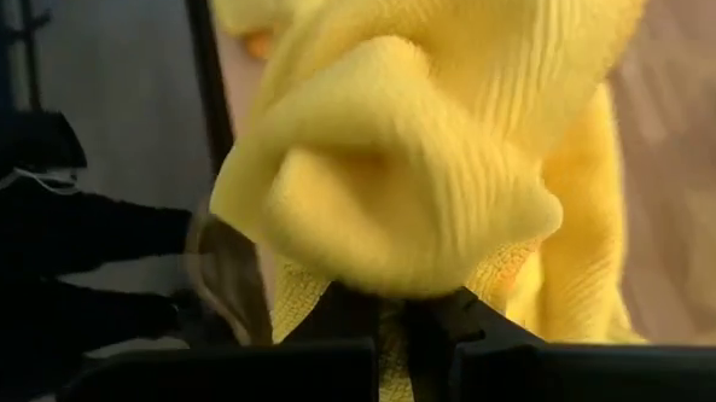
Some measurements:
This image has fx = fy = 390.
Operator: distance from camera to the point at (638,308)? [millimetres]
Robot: Around 182 mm.
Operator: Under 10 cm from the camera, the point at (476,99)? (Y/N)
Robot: Y
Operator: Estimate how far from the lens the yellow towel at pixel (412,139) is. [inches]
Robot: Roughly 3.0 in from the viewpoint.
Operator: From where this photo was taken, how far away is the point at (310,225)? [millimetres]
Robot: The camera is 79 mm from the point at (310,225).
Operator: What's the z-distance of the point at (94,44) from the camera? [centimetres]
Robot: Estimated at 118.3 cm.
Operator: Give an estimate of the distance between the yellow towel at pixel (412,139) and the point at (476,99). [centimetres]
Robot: The distance is about 1.7 cm.
